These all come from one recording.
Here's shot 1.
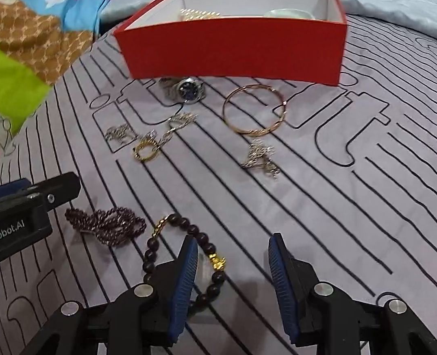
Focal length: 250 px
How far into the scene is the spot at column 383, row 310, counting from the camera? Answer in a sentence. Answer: The range from the camera to the spot at column 383, row 310 is 61 millimeters.
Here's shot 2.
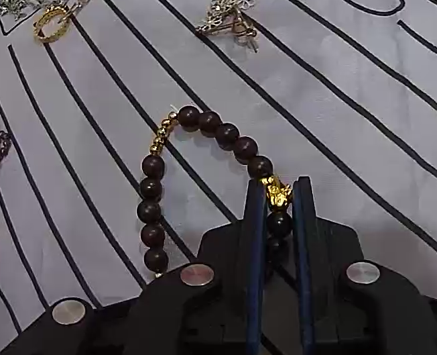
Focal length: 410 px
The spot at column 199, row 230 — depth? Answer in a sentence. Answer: The distance from the camera to the spot at column 199, row 230 is 136 millimeters.
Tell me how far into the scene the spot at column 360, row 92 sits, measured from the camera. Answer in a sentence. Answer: In this image, the depth of the spot at column 360, row 92 is roughly 135 millimeters.
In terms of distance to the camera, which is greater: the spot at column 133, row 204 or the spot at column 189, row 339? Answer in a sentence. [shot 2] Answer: Out of the spot at column 133, row 204 and the spot at column 189, row 339, the one further from the camera is the spot at column 133, row 204.
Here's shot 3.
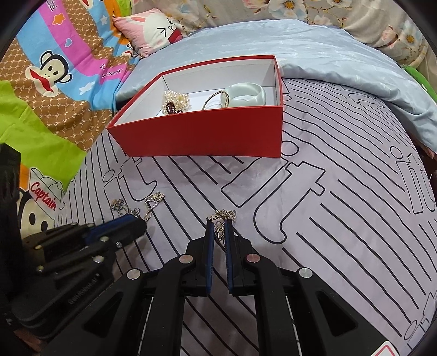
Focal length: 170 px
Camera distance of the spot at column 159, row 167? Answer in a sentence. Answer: The estimated depth of the spot at column 159, row 167 from the camera is 216 millimeters.
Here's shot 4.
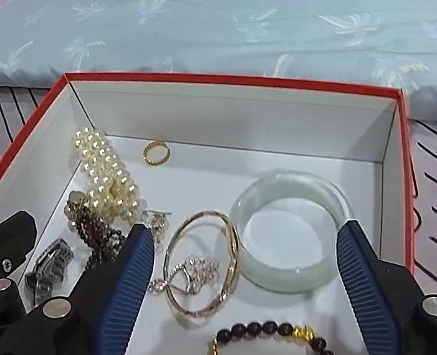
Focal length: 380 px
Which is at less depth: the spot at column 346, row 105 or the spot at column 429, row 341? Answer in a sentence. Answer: Depth-wise, of the spot at column 346, row 105 and the spot at column 429, row 341, the nearer is the spot at column 429, row 341.
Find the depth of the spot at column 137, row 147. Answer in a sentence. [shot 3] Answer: Measured from the camera, the spot at column 137, row 147 is 217 millimeters away.
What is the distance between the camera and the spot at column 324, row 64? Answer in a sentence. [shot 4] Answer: In camera coordinates, the spot at column 324, row 64 has a depth of 256 millimeters.
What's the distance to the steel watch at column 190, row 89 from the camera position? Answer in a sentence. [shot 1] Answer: The distance from the camera to the steel watch at column 190, row 89 is 223 millimeters.
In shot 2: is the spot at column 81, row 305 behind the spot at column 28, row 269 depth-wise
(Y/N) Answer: N
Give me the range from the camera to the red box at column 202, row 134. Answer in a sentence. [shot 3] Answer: From the lens, the red box at column 202, row 134 is about 173 millimeters away.
